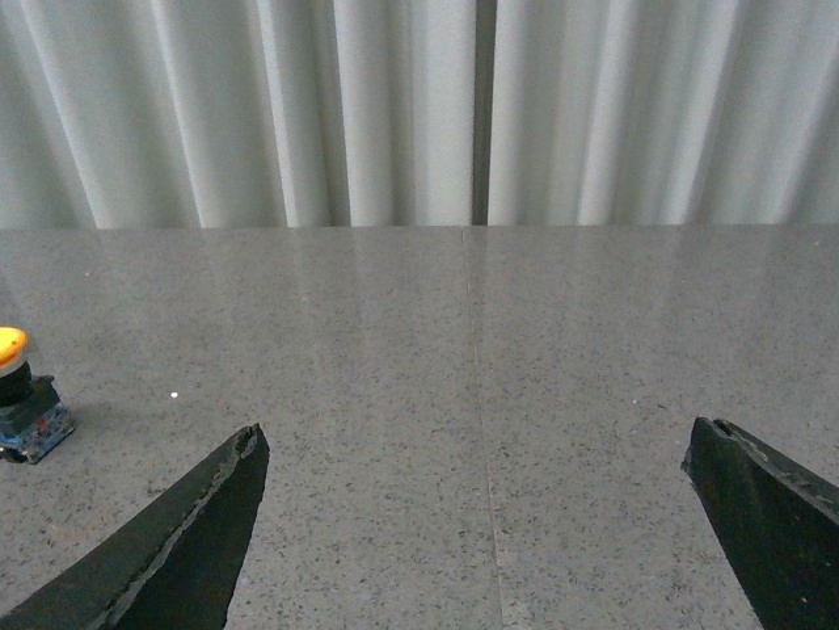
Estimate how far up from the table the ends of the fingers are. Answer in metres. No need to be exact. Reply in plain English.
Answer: I'd estimate 0.16 m.
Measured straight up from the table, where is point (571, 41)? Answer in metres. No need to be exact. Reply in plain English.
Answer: Its height is 0.21 m.
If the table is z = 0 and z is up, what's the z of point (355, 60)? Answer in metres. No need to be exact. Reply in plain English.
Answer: It's 0.19 m up.
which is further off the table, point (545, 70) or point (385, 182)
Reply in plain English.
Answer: It's point (545, 70).
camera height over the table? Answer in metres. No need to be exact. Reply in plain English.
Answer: The camera is at 0.23 m.
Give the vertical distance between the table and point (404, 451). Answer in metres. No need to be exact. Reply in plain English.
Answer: It's 0.00 m up.
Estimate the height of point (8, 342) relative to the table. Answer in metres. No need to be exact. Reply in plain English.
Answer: It's 0.08 m up.
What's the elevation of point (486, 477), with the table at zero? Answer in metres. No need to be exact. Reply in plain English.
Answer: Its height is 0.00 m.
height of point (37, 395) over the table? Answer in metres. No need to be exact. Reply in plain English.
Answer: Its height is 0.04 m.
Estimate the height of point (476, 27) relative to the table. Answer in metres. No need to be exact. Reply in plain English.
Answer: Its height is 0.22 m.
